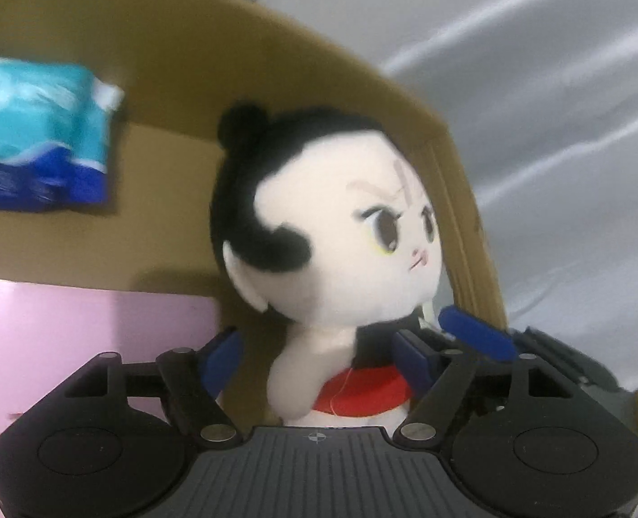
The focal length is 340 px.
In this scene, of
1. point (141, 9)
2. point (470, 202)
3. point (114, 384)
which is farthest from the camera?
point (470, 202)

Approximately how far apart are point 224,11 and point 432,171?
202 millimetres

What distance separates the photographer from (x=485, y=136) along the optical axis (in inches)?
12.28

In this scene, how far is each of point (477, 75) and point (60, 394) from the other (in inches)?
16.15

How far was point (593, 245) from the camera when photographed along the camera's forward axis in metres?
0.250

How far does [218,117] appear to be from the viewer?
0.206 meters

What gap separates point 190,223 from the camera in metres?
0.207

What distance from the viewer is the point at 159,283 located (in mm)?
183

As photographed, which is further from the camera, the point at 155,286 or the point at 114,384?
the point at 155,286

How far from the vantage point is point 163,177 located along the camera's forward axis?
201 millimetres

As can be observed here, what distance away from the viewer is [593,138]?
0.240 m

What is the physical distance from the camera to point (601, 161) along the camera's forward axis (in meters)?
0.239

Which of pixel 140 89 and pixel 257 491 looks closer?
pixel 257 491

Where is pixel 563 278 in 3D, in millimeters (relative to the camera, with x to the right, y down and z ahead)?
(243, 19, 274)

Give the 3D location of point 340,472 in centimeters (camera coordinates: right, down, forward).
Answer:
(0.4, 3.7, 5.1)

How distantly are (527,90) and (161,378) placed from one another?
0.363 m

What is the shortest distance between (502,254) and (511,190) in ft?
0.227

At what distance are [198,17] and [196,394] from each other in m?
0.166

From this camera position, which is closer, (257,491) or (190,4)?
(257,491)

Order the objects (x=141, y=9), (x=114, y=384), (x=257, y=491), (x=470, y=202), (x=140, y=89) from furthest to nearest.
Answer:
(x=470, y=202) → (x=140, y=89) → (x=141, y=9) → (x=114, y=384) → (x=257, y=491)

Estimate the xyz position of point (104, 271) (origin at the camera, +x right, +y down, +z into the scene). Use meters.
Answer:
(-0.119, 0.007, 0.162)

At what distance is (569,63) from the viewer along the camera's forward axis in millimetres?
219

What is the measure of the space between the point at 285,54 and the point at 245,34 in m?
0.027
